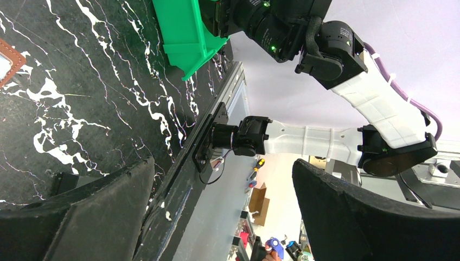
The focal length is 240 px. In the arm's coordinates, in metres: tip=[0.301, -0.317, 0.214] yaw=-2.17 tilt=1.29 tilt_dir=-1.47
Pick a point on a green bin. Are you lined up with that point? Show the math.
Green bin: at (192, 45)
Where the gripper would land if lowered straight down: (26, 135)
Offset right in the image ≈ 0.218 m
Offset up in the image ≈ 0.106 m
Image right, in the arm's axes = (cos(yaw), sin(yaw)) = (cos(-2.17), sin(-2.17)) = (-0.564, -0.826)
Image up, in the arm's axes = (-sin(yaw), cos(yaw)) = (0.826, -0.564)
Move = offset right × image right + offset up × image up = 0.218 × (-0.564, -0.826) + 0.106 × (0.826, -0.564) = (-0.035, -0.240) m
Goal = tip + move = (0.301, -0.317) + (-0.035, -0.240) = (0.266, -0.557) m
Distance to move = √((-0.035)² + (-0.240)²) = 0.243 m
Lined up (within 0.02 m)? 0.243 ≥ 0.02, so no
